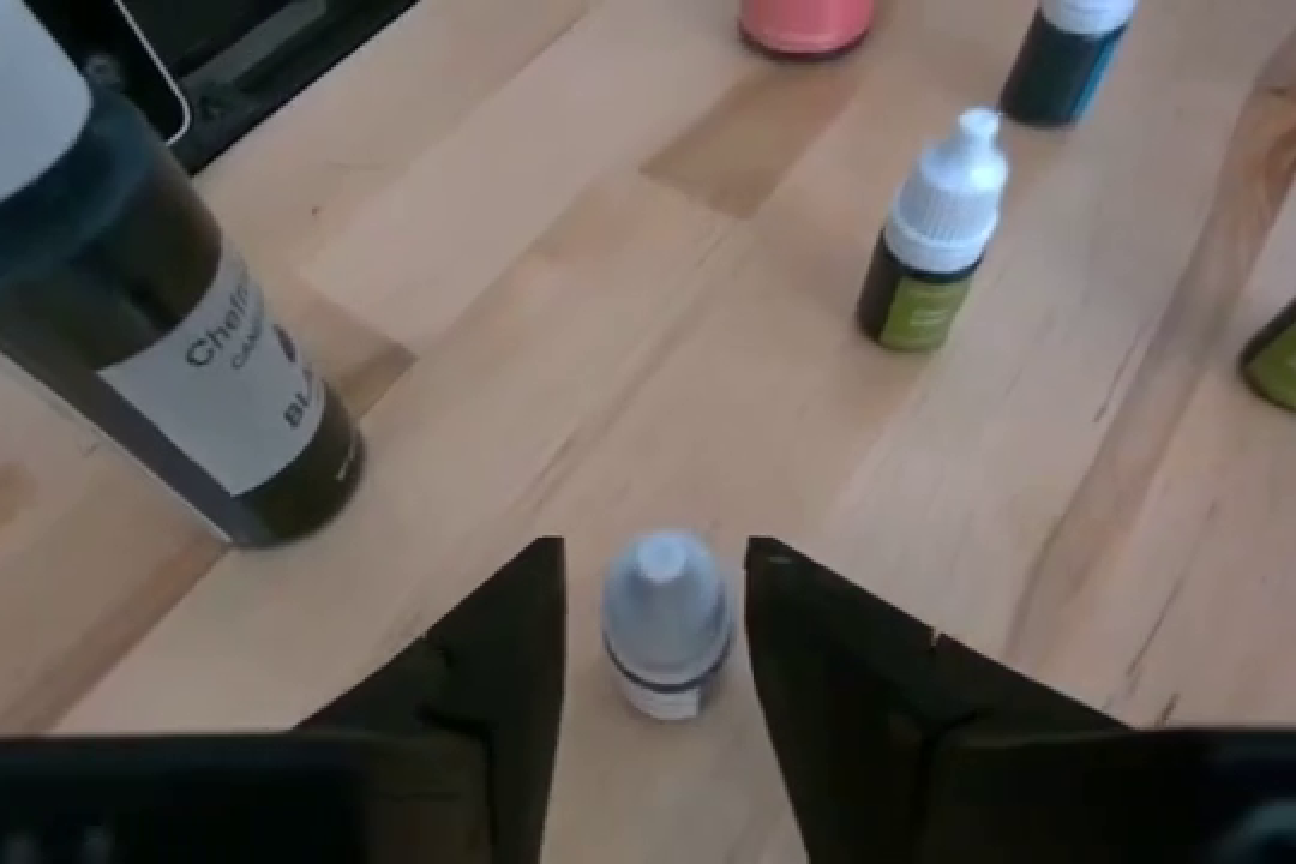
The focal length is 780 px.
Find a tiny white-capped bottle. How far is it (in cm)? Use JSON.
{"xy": [663, 625], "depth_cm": 9.0}
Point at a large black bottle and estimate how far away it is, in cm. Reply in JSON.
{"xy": [121, 289], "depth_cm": 9.1}
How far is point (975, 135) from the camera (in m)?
0.12
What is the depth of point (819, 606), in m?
0.08
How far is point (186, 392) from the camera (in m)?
0.11
